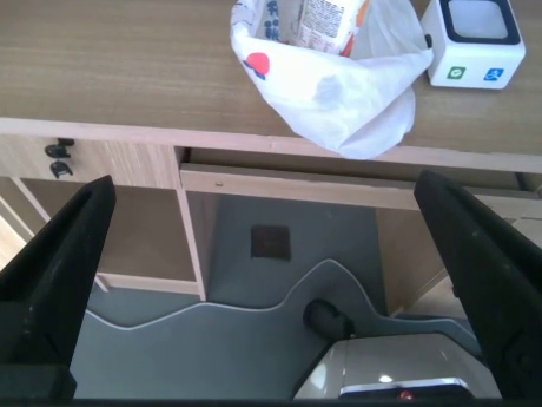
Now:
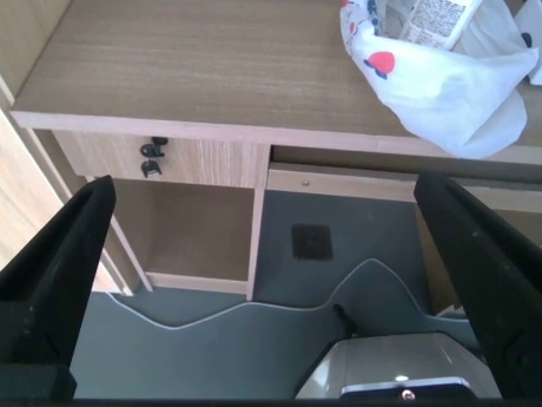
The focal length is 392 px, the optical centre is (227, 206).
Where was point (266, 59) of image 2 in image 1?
[174, 60]
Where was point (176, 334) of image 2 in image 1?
[131, 335]
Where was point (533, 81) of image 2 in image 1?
[432, 82]
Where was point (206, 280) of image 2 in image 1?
[157, 280]
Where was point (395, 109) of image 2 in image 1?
[278, 109]
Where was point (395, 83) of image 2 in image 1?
[273, 83]
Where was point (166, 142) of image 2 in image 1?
[73, 143]
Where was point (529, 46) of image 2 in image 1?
[428, 47]
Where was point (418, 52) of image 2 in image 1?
[293, 53]
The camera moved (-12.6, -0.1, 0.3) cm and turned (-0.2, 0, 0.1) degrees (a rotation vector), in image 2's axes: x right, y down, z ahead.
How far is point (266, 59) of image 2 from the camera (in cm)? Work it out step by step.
Match in image 1: (174, 60)
Lens distortion: small
With the camera's turn undone = (174, 60) rotated by (0.2, 0, -0.1) degrees = (174, 59)
Shift in x = 174 − 266 = -92 px
Pixels from centre = 174 − 227 = -53 px
Depth = (focal length × move right − pixels from centre × move ahead) / shift = (392 × (-12.6) − (-53) × 0.3) / (-92) = (-4939.2 − (-15.9)) / (-92) = -4923.3 / (-92) = 53.5 cm
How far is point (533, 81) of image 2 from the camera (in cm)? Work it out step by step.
Match in image 1: (432, 82)
Lens distortion: small
With the camera's turn undone = (432, 82) rotated by (0.2, 0, -0.1) degrees = (432, 80)
Shift in x = 432 − 533 = -101 px
Pixels from centre = 432 − 227 = 205 px
Depth = (focal length × move right − pixels from centre × move ahead) / shift = (392 × (-12.6) − 205 × 0.3) / (-101) = (-4939.2 − 61.5) / (-101) = -5000.7 / (-101) = 49.5 cm
